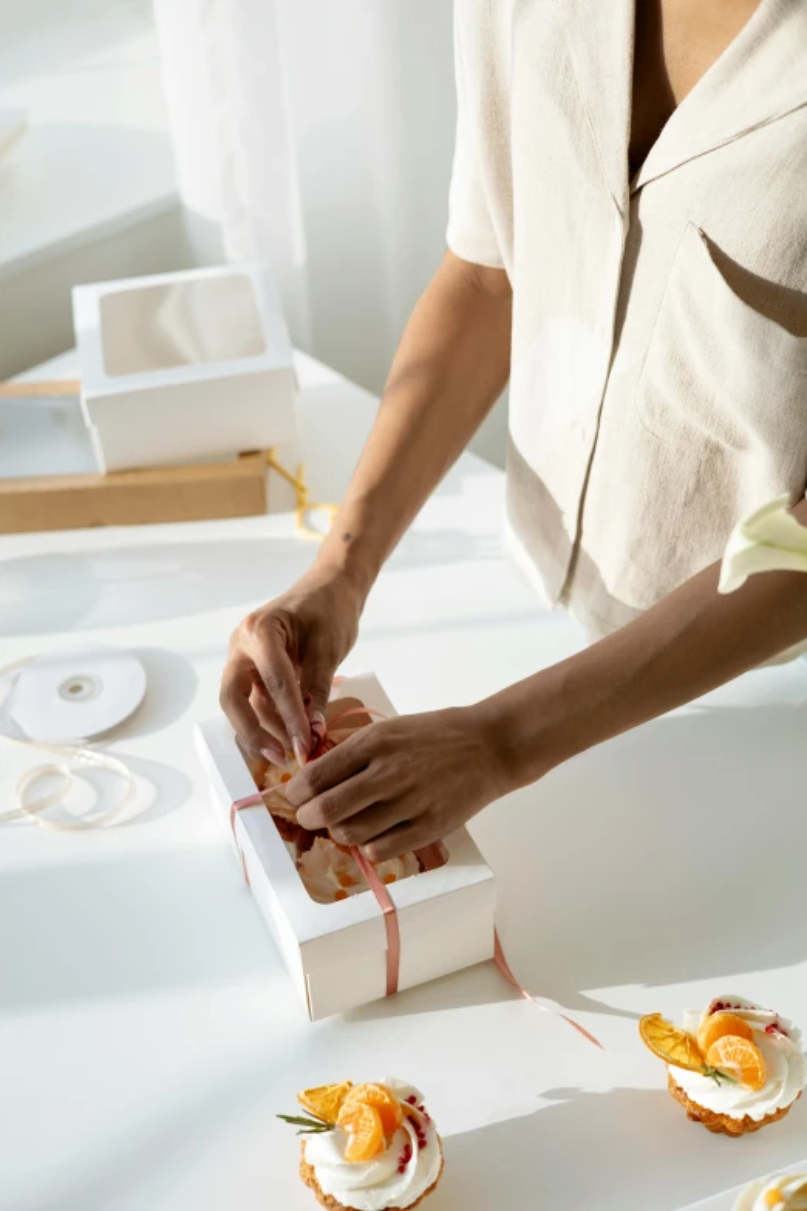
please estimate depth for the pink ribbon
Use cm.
116.6 centimeters
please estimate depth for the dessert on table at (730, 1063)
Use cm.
110.3 centimeters
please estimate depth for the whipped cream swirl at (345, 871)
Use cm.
122.0 centimeters
